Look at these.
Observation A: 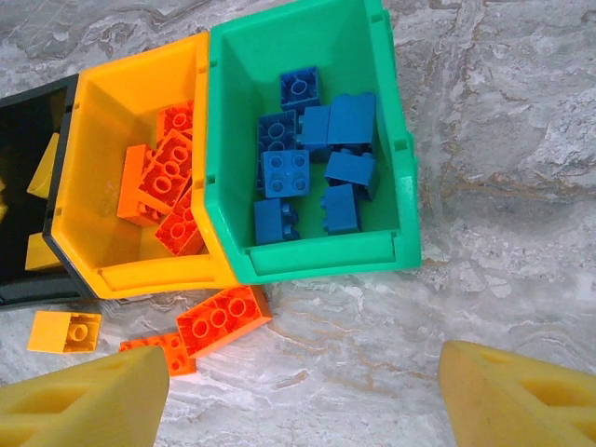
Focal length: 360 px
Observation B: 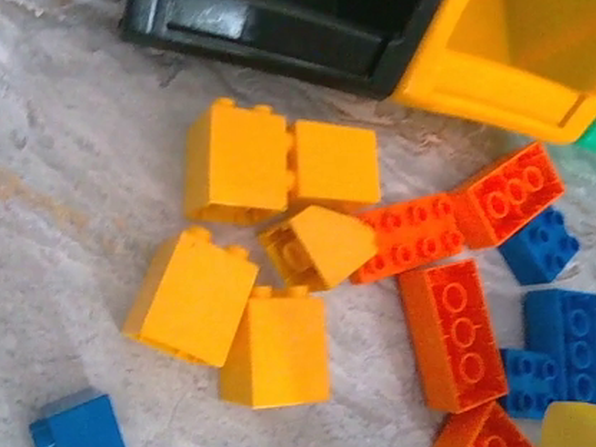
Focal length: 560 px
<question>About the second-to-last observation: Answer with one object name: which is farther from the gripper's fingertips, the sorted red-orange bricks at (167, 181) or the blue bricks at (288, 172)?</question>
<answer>the sorted red-orange bricks</answer>
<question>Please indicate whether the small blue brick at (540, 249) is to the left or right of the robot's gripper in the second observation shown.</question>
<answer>right</answer>
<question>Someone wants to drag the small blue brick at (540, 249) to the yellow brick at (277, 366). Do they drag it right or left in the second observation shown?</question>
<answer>left</answer>
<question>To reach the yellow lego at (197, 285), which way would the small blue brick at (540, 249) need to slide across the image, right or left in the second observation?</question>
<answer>left</answer>
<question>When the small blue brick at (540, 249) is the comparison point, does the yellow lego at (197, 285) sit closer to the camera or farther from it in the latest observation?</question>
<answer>closer</answer>
